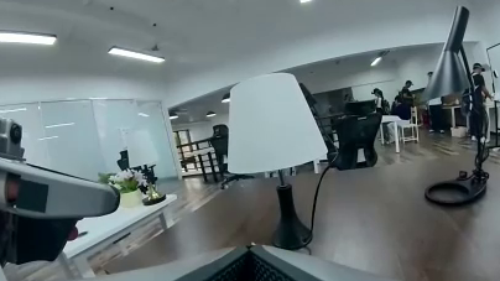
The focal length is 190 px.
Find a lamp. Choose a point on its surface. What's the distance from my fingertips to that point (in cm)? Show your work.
Where the fingertips would meet: pixel (244, 245), depth ≈ 10.7 cm
Lamp: pixel (275, 124), depth ≈ 31.7 cm
Forward = object depth - fingertip depth = 31.7 - 10.7 = 21.0 cm
Right of the fingertips ≈ 4.0 cm
Down from the fingertips ≈ -11.0 cm
Total distance = sqrt(forward^2 + right^2 + down^2) = sqrt(21.0^2 + 4.0^2 + (-11.0)^2) = 24.0 cm
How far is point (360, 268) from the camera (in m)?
0.277
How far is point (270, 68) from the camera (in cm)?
380.1
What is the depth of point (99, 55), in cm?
307.2
